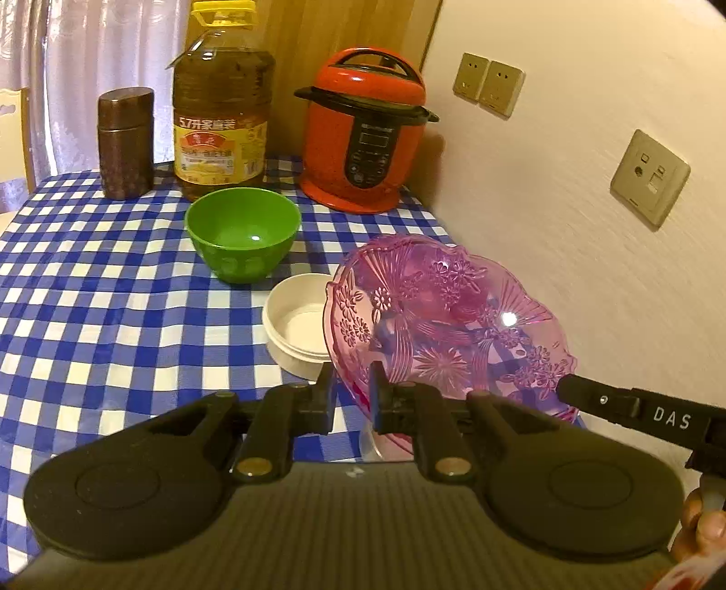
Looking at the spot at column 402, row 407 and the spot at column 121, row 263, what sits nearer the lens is the spot at column 402, row 407.
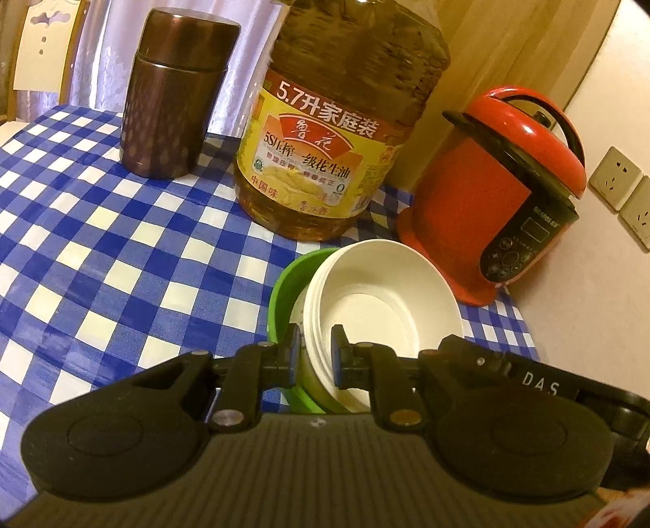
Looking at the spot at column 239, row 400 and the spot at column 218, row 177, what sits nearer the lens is the spot at column 239, row 400.
